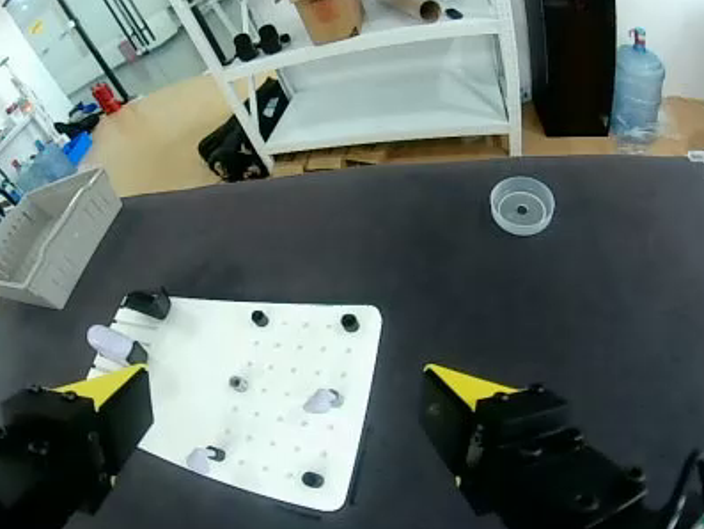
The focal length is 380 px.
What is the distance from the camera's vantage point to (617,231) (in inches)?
10.85

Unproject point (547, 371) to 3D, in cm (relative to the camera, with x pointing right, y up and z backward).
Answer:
(14.0, -7.6, -23.3)

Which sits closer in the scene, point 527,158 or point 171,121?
point 527,158

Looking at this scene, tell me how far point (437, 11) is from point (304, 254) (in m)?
1.12

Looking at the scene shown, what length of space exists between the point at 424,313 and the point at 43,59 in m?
5.20

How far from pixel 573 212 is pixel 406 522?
28.7 cm

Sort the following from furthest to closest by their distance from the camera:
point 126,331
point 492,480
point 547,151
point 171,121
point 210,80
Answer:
point 210,80, point 171,121, point 547,151, point 126,331, point 492,480

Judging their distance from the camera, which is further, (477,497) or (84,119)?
(84,119)

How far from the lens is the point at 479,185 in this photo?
0.35 metres

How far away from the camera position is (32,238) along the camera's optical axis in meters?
0.59

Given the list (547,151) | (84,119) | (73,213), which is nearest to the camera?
(73,213)

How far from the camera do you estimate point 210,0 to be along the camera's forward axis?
256.7 cm

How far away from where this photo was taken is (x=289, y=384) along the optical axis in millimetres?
274

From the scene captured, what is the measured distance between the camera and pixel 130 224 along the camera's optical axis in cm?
49.2

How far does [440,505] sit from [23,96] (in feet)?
16.46

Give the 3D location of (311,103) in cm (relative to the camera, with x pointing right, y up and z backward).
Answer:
(-19.1, 81.4, -177.6)

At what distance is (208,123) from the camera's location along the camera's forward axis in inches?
93.23

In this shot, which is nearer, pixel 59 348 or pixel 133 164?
pixel 59 348

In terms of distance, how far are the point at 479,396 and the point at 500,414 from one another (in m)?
0.01

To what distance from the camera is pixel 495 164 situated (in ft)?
1.19

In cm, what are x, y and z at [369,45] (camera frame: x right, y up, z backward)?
(8.3, 74.1, -112.5)

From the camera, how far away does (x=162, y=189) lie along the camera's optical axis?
79.00 inches

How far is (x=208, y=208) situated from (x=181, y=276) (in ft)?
0.35
